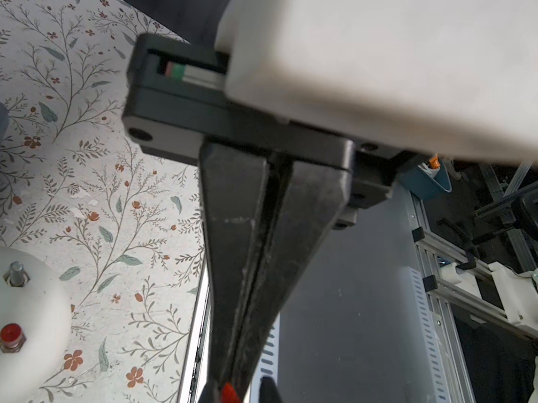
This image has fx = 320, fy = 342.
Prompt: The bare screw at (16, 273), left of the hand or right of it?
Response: left

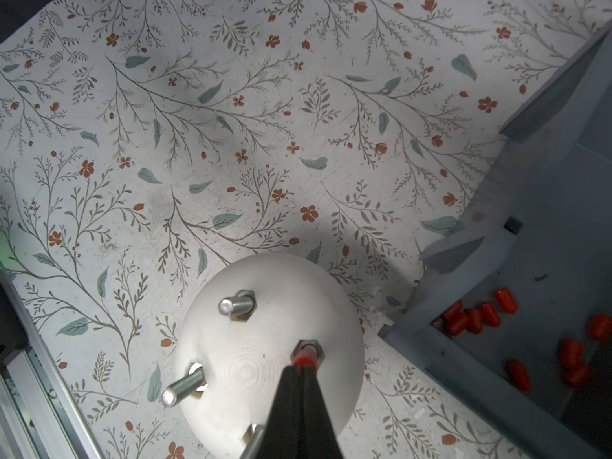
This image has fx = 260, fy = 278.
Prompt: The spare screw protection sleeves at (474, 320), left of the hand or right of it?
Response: right

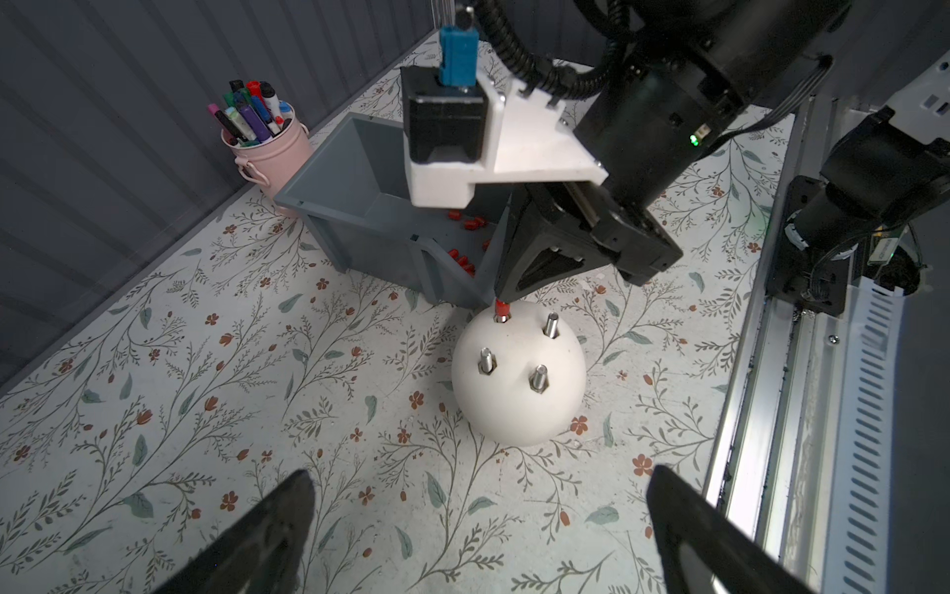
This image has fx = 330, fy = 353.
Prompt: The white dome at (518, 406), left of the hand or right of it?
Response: right

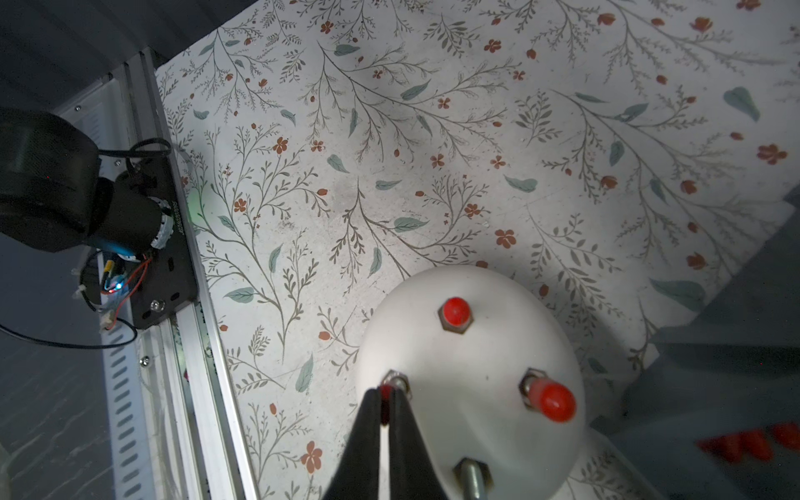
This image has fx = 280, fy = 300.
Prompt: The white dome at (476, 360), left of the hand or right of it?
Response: right

